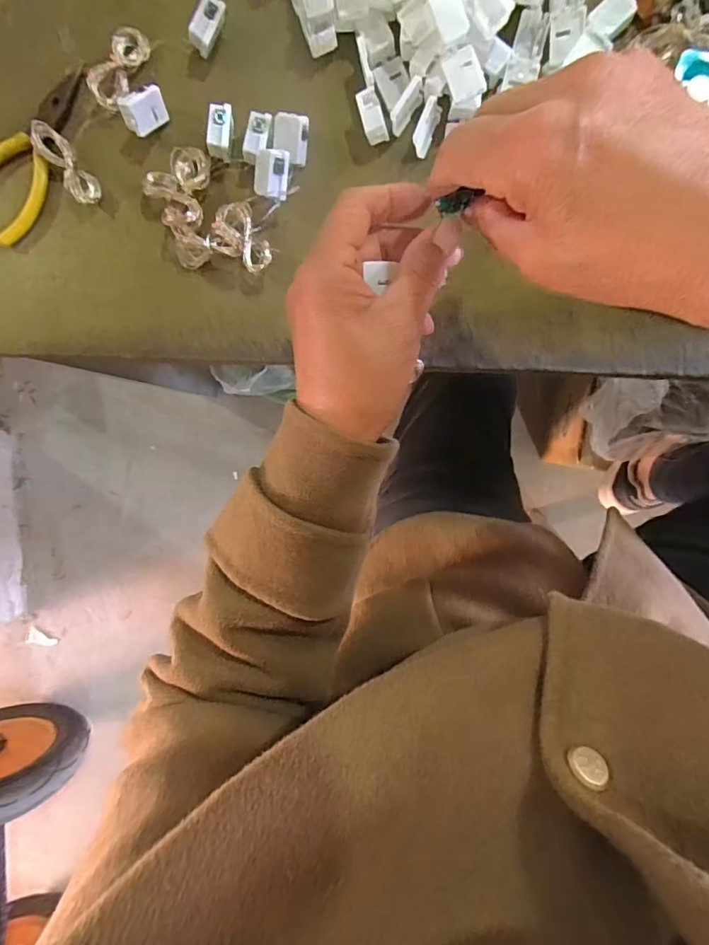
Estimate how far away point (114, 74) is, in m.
0.305
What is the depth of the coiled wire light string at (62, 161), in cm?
31.5
